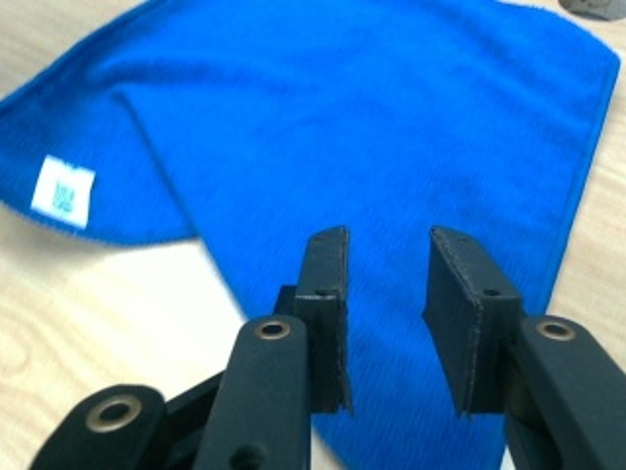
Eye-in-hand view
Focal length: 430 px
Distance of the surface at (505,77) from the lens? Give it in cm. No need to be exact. Depth: 23 cm.
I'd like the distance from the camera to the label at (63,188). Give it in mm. Roughly 203 mm from the viewpoint.
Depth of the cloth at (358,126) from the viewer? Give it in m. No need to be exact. 0.22 m or so.
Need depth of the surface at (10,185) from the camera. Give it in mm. Around 186 mm.
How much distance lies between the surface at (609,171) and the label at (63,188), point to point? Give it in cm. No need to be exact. Looks like 26 cm.
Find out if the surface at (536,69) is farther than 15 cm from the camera Yes.
